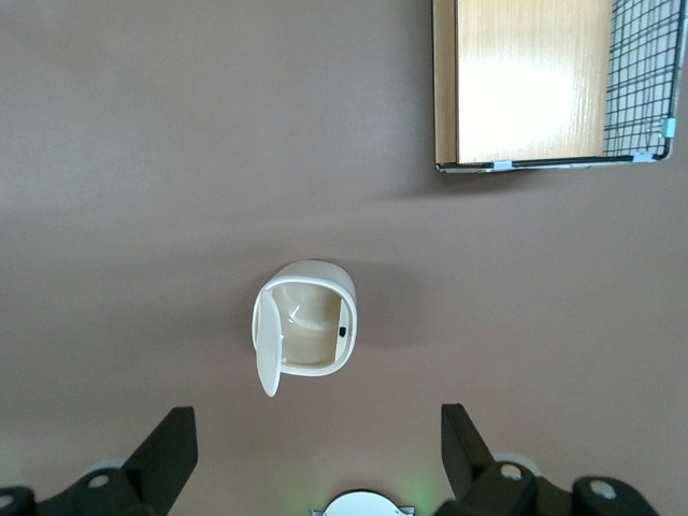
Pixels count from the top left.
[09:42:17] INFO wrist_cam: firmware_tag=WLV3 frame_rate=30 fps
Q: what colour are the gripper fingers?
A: The gripper fingers are black.
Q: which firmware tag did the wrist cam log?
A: WLV3
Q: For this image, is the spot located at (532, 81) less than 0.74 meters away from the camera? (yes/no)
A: Yes
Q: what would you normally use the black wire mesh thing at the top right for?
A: It's normally used for holding or storing items.
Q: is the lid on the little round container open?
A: Yes, the lid is open.
